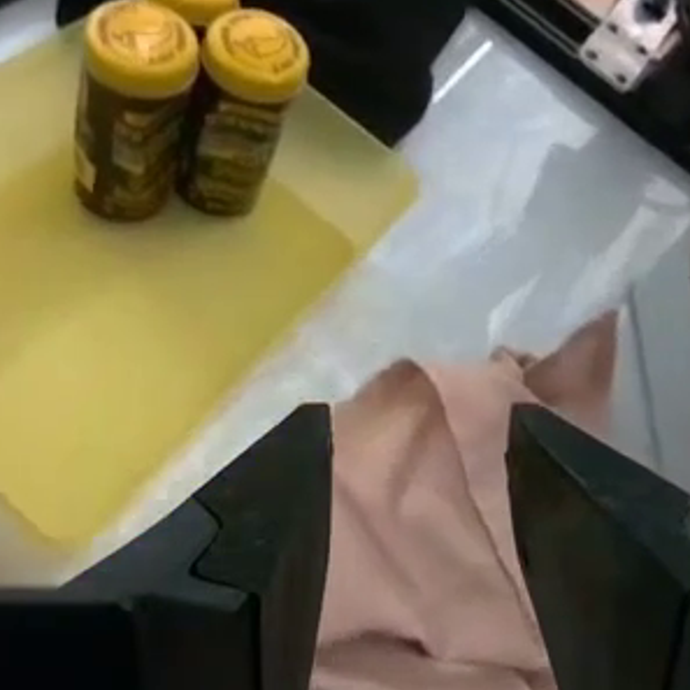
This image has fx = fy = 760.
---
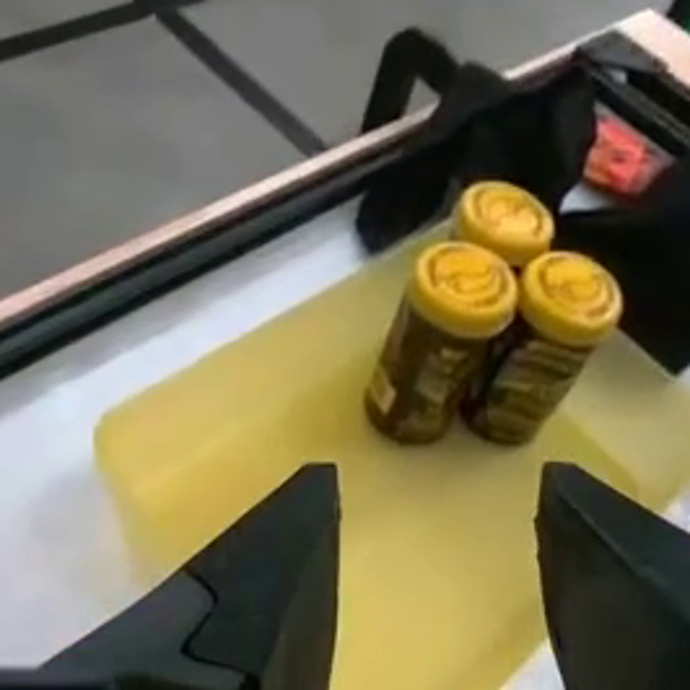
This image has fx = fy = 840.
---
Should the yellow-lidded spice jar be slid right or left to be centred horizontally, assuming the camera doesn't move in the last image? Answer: left
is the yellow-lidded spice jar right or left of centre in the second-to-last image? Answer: left
